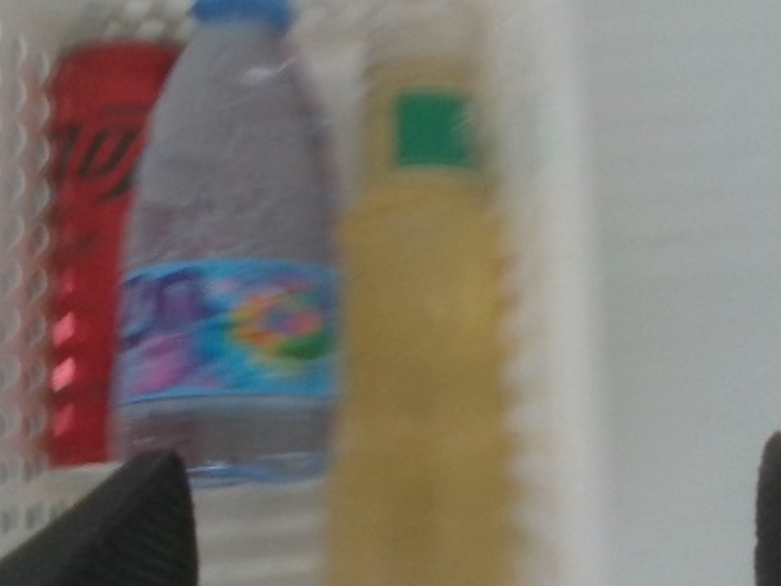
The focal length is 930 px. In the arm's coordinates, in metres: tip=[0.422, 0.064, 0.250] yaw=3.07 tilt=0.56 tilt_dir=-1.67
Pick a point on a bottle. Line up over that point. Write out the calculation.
Bottle: pixel (227, 364)
Where the gripper would land: (461, 466)
Gap right in the picture: about -0.064 m
Gap up in the picture: about 0.032 m
Picture right, in the arm's axes = (cos(yaw), sin(yaw)) = (cos(3.07), sin(3.07)) = (-0.997, 0.072)
Picture up, in the arm's axes = (-sin(yaw), cos(yaw)) = (-0.072, -0.997)
Move = gap right * picture right + gap up * picture up = -0.064 * (-0.997, 0.072) + 0.032 * (-0.072, -0.997) = (0.062, -0.037) m
Target = tip + move = (0.422, 0.064) + (0.062, -0.037) = (0.484, 0.027) m
Length of the move = sqrt(0.062^2 + (-0.037)^2) = 0.072 m
Lined up already (within 0.02 m)? 0.072 >= 0.02, so no
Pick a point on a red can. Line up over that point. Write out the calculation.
Red can: pixel (107, 83)
Where the gripper would land: (461, 466)
Gap right in the picture: about -0.117 m
Gap up in the picture: about 0.138 m
Picture right, in the arm's axes = (cos(yaw), sin(yaw)) = (cos(3.07), sin(3.07)) = (-0.997, 0.072)
Picture up, in the arm's axes = (-sin(yaw), cos(yaw)) = (-0.072, -0.997)
Move = gap right * picture right + gap up * picture up = -0.117 * (-0.997, 0.072) + 0.138 * (-0.072, -0.997) = (0.107, -0.146) m
Target = tip + move = (0.422, 0.064) + (0.107, -0.146) = (0.529, -0.082) m
Length of the move = sqrt(0.107^2 + (-0.146)^2) = 0.181 m
Lined up already (within 0.02 m)? 0.181 >= 0.02, so no
